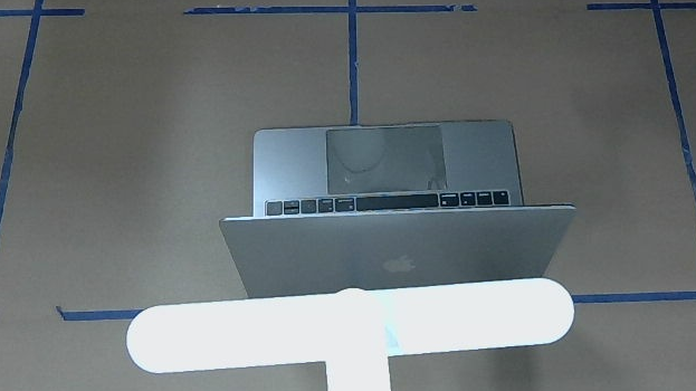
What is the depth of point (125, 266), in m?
0.844
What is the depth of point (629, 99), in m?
0.962
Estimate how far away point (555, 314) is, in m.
0.482
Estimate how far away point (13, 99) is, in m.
0.923
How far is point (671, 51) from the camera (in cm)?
99.7
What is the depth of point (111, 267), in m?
0.842
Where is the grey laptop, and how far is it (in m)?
(351, 204), 0.873 m
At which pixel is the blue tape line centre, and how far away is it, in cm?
(353, 57), 96.5 cm
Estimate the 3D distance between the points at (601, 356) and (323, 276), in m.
0.314
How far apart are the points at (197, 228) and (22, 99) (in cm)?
27.7
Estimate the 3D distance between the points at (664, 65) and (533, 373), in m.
0.440
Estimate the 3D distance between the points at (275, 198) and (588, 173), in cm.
36.8
